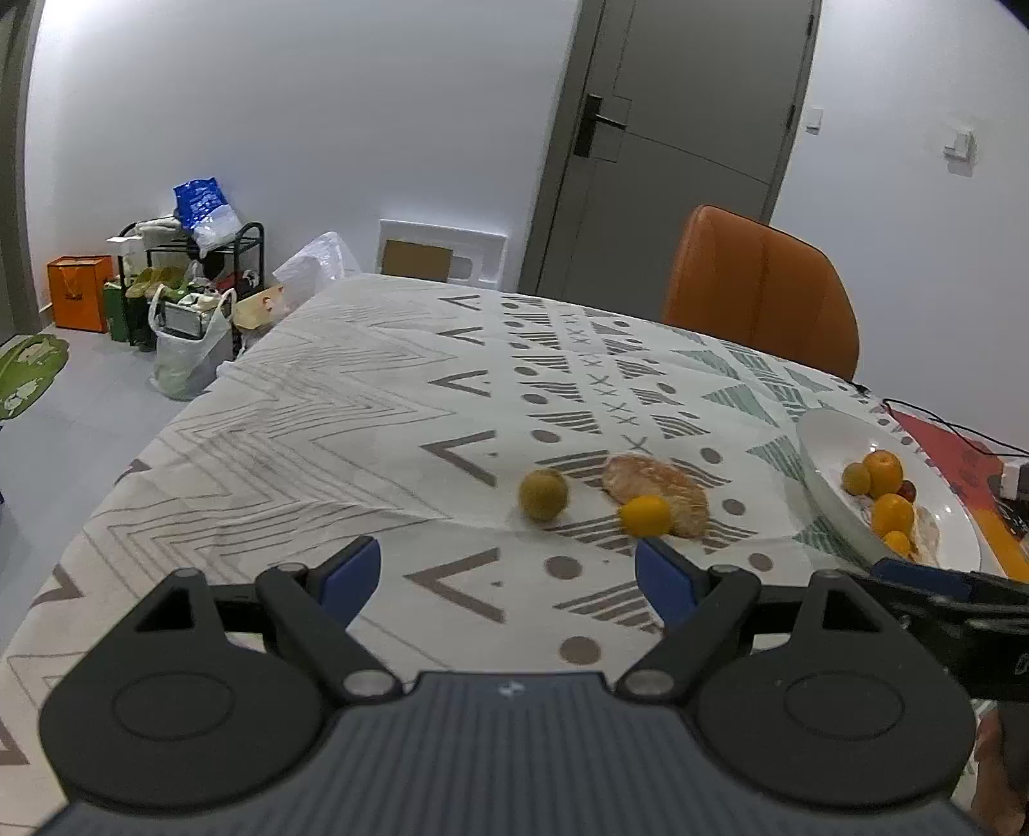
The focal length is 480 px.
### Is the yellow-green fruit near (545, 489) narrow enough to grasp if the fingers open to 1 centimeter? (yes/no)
No

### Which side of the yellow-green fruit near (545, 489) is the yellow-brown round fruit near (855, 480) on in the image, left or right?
Right

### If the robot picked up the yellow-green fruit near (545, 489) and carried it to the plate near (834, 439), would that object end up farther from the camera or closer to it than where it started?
Farther

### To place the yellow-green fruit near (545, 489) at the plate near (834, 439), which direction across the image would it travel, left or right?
Right

